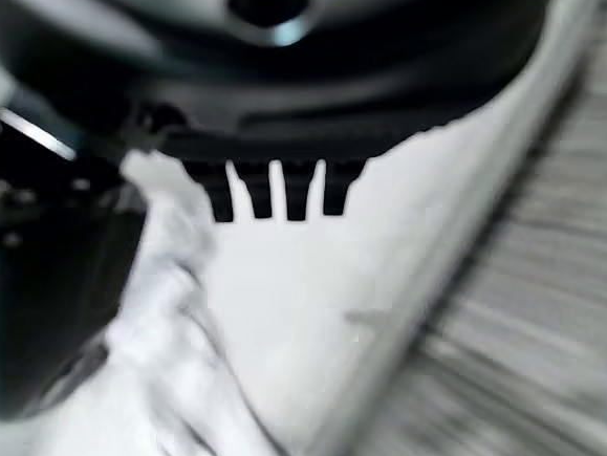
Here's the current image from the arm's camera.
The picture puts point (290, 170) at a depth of 11 cm.
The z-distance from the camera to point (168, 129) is 7 cm.
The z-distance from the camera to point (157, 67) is 6 cm.
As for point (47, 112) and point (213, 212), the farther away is point (213, 212).
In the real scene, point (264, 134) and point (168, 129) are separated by 2 cm, point to point.
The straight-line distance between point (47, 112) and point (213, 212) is 6 cm.
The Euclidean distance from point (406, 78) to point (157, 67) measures 5 cm.
